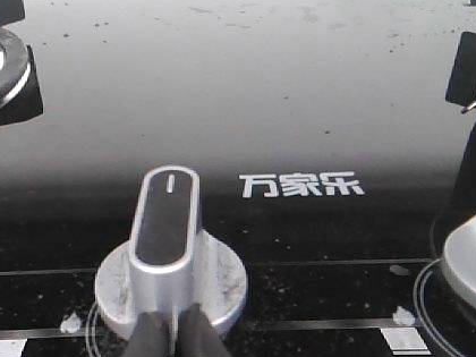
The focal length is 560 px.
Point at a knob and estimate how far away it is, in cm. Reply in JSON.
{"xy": [170, 266], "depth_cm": 13.0}
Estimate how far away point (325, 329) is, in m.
0.165
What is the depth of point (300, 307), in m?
0.172
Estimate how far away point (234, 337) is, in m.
0.163
